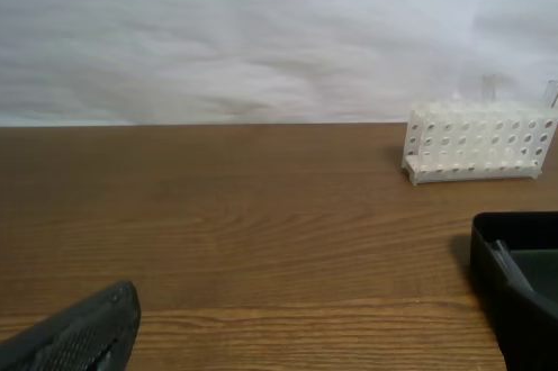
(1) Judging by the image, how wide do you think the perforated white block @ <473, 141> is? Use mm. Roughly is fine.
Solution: Approximately 96 millimetres.
